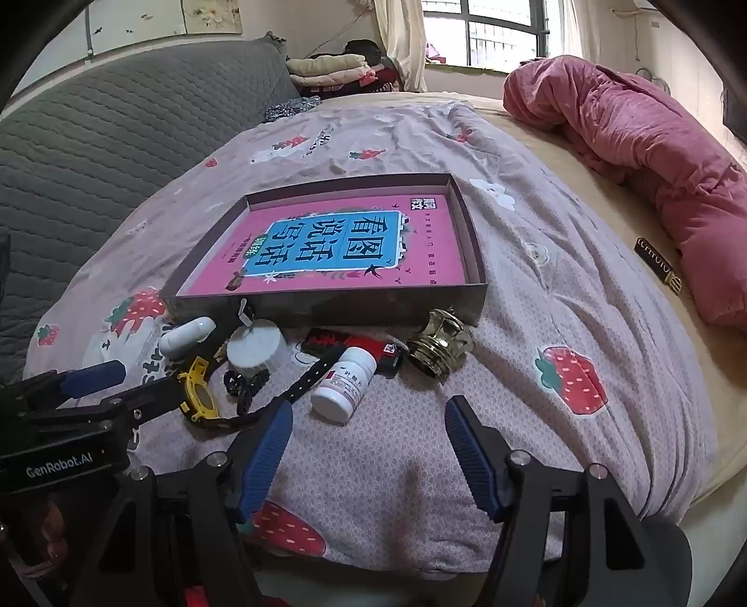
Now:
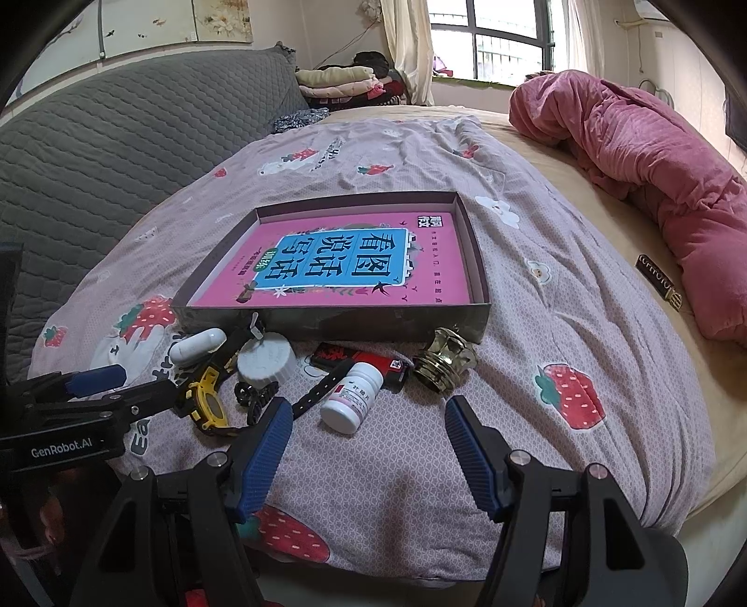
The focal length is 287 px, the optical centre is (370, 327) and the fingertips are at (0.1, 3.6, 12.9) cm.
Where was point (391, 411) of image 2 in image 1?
[385, 398]
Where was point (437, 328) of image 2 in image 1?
[432, 310]
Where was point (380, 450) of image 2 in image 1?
[375, 438]
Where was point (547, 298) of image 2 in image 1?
[545, 279]
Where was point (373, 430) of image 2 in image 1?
[367, 417]
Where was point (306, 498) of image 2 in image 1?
[299, 490]
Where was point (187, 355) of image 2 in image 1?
[176, 345]
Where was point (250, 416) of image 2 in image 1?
[240, 406]
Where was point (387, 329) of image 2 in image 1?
[379, 312]
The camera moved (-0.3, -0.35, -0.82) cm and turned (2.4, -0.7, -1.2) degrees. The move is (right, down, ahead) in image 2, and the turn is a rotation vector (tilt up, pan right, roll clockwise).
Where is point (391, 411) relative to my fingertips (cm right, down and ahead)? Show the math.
In image 1: (385, 398)
Lens distortion: small
With the camera's turn undone = (385, 398) rotated by (-2.4, 0.7, 1.2) degrees = (387, 411)
Shift in x = 387 - 391 = -4 px, too small to triangulate
Estimated depth: about 19.4 cm
Right of the camera: about 1.5 cm
Down from the camera: about 5.9 cm
Offset = (right, down, depth) - fingertips = (1.5, 5.9, 19.4) - (0.1, 3.6, 12.9) = (1.4, 2.3, 6.5) cm
Between the fingers? no
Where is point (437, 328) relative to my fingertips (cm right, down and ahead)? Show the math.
In image 1: (432, 310)
Lens distortion: small
With the camera's turn undone = (432, 310) rotated by (-2.4, 0.7, 1.2) degrees = (436, 323)
Shift in y = 323 - 328 = -5 px, too small to triangulate
Estimated depth: about 19.4 cm
Right of the camera = (x - centre x) * depth / focal length = (437 - 370) * 19.4 / 287 = 4.5 cm
Down from the camera = (y - centre y) * depth / focal length = (328 - 327) * 19.4 / 287 = 0.1 cm
Offset = (right, down, depth) - fingertips = (4.5, 0.1, 19.4) - (0.1, 3.6, 12.9) = (4.4, -3.5, 6.5) cm
Between the fingers? no
